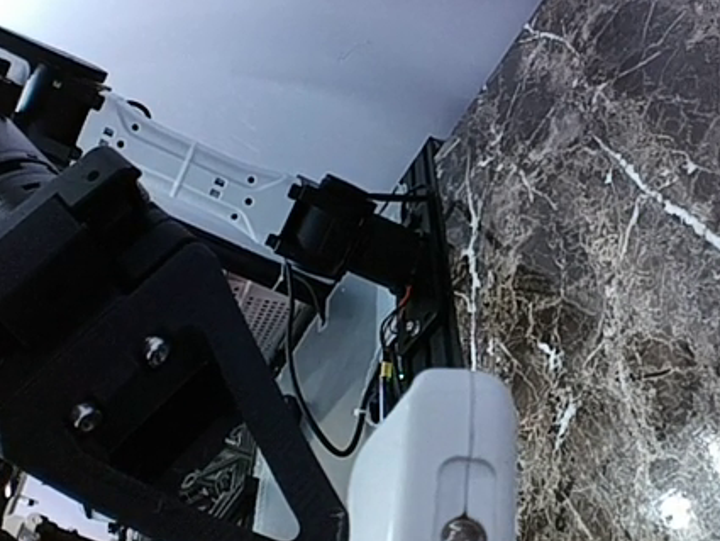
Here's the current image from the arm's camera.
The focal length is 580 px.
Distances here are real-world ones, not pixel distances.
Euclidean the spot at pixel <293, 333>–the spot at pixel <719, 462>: 0.763 m
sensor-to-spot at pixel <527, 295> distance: 0.379 m
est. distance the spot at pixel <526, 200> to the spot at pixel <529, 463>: 0.207 m
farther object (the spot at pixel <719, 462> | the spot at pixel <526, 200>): The spot at pixel <526, 200>
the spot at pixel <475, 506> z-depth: 0.062 m
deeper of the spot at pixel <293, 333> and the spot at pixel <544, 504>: The spot at pixel <293, 333>
